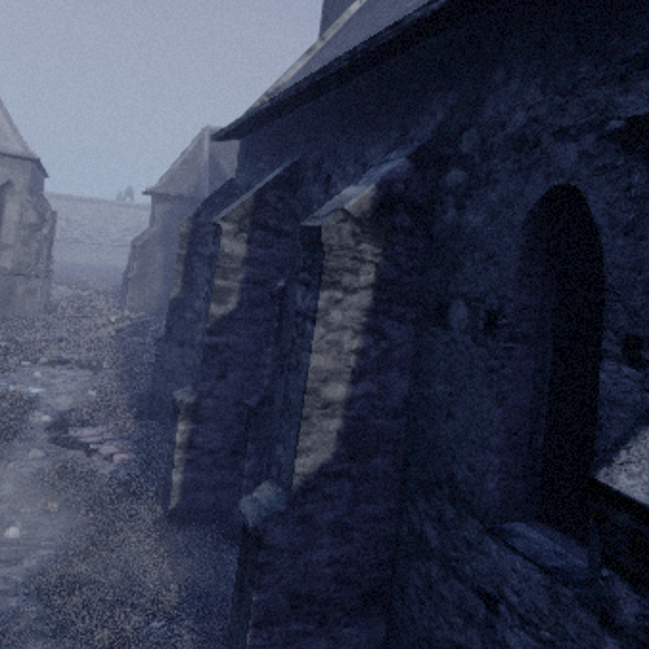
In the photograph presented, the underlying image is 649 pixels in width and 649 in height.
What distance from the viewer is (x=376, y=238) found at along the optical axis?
6.01m

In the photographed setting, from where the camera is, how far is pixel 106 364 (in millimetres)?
22094

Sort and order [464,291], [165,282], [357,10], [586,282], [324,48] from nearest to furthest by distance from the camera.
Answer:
[586,282]
[464,291]
[324,48]
[357,10]
[165,282]

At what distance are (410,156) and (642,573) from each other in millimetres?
4477

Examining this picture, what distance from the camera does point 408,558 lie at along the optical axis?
628cm

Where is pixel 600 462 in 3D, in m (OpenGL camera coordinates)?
(1.11, -0.53, -2.54)

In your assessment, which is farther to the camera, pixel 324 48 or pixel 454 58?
pixel 324 48

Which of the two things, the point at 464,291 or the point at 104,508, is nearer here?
the point at 464,291

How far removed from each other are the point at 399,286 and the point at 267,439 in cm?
508

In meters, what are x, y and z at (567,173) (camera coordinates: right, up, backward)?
(1.80, 1.12, -4.31)

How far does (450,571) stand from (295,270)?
5.38m

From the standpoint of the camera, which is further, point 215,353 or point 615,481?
point 215,353

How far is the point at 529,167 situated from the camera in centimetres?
470

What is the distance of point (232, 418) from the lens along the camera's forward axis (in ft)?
33.7

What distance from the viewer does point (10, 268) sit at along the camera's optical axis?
28530 mm

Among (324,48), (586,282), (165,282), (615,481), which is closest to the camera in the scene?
(615,481)

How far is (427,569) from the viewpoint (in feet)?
19.5

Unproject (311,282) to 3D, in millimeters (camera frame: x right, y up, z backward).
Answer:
(-124, 460, -6149)

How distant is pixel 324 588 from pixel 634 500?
179 inches

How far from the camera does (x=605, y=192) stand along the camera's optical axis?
3.98 m

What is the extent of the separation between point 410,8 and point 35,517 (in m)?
9.73

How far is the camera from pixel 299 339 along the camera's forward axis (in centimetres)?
629

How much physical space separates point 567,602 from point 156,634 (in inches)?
189
